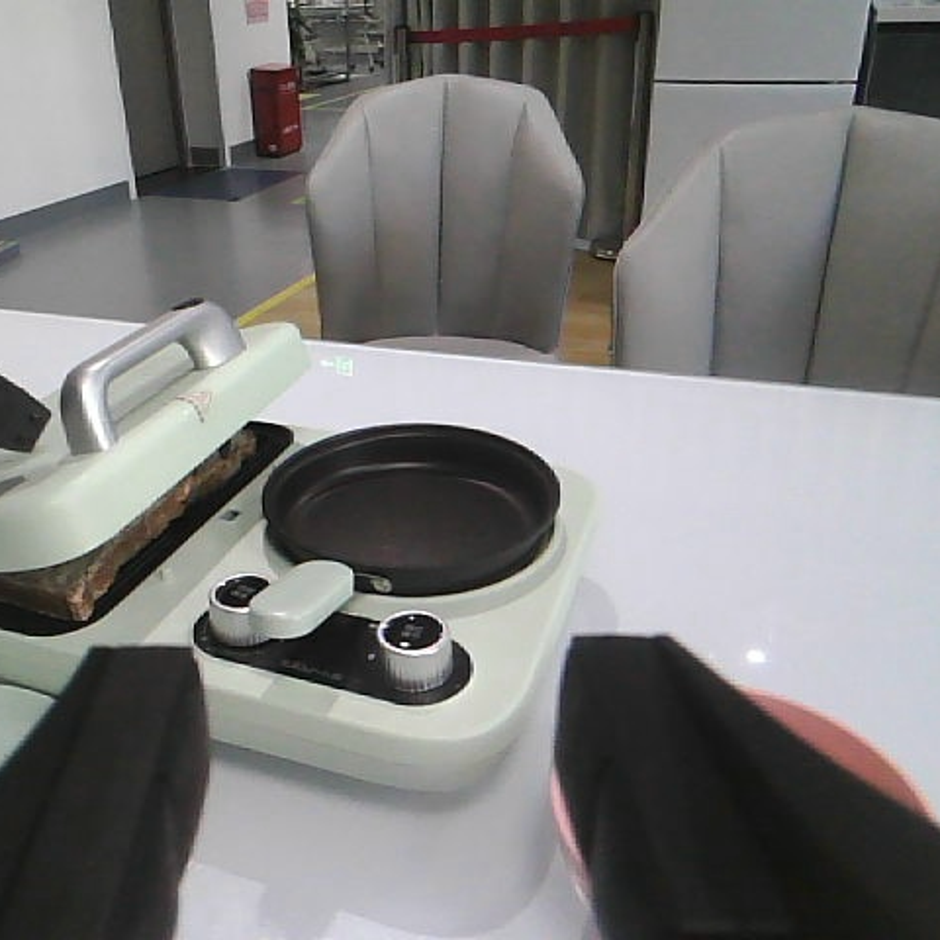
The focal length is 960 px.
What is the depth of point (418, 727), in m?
0.39
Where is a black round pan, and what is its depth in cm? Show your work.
Pixel: (431, 508)
Endpoints: (265, 510), (555, 510)
Apparent span = 555 − 265 = 290 px
Real span ≈ 15.5 cm
Depth = focal length × real span ÷ apparent span = 960 × 15.5 ÷ 290 = 51.3 cm
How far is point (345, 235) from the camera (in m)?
1.73
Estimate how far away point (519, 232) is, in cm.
170.0
